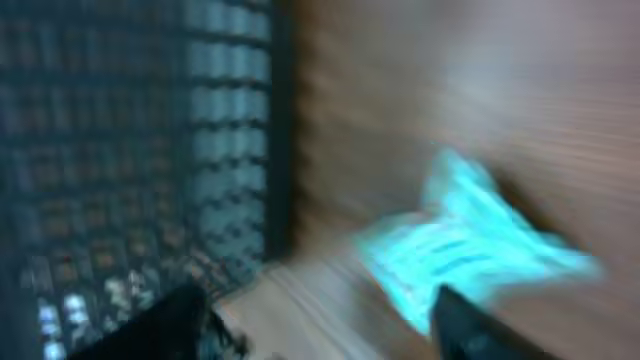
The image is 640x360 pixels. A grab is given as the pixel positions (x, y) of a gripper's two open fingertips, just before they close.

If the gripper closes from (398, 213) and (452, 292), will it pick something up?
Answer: Yes

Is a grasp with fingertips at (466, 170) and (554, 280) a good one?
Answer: No

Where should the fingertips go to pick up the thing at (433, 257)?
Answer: [[401, 207], [469, 299]]

